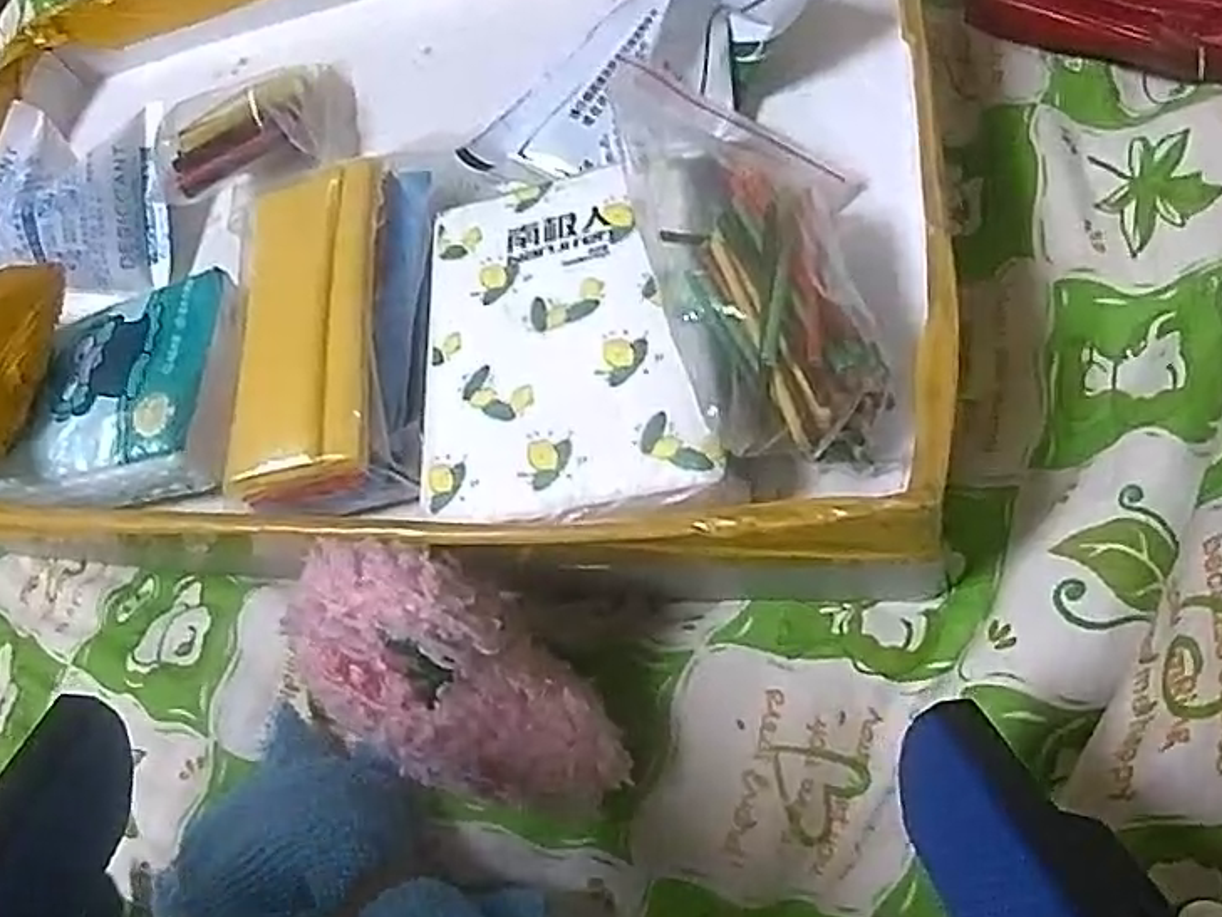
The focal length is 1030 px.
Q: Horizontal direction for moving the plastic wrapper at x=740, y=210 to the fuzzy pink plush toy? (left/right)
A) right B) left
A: B
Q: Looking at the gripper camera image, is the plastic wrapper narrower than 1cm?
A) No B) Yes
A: A
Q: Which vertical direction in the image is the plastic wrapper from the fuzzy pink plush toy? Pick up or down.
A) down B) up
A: B
